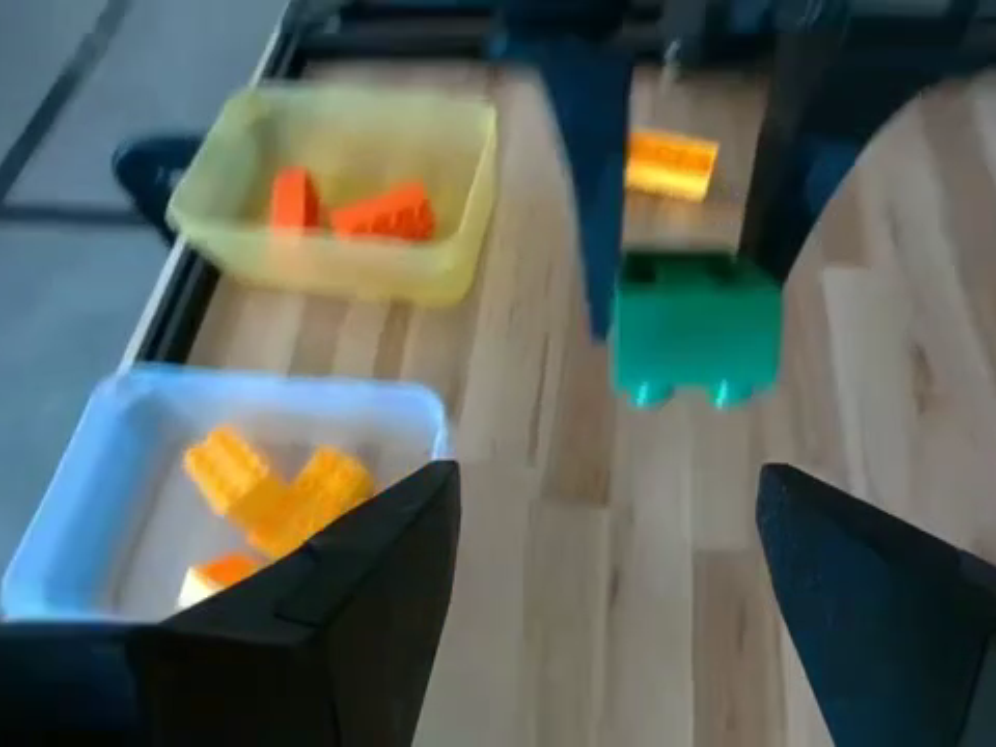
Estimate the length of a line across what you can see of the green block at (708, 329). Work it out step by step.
Physical size ≈ 4.0 cm
Opposite edges: (613, 329), (781, 329)
Size in the image = 781 - 613 = 168 px
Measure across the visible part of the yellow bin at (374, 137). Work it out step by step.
Physical size ≈ 15.0 cm
Opposite edges: (323, 294), (342, 85)
Size in the image = √((342 - 323)² + (294 - 85)²) = 210 px
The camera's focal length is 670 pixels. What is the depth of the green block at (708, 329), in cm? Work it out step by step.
Distance = focal length · physical size / size in the image = 670 · 4.0 / 168 = 16.0 cm
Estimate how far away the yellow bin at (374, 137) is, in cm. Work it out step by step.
Distance = focal length · physical size / size in the image = 670 · 15.0 / 210 = 47.9 cm
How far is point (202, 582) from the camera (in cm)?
32.6
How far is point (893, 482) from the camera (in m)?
0.372
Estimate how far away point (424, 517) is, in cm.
8.3
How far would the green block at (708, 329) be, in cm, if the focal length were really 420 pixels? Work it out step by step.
Distance = focal length · physical size / size in the image = 420 · 4.0 / 168 = 10.0 cm
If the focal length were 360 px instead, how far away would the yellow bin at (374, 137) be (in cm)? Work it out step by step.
Distance = focal length · physical size / size in the image = 360 · 15.0 / 210 = 25.7 cm
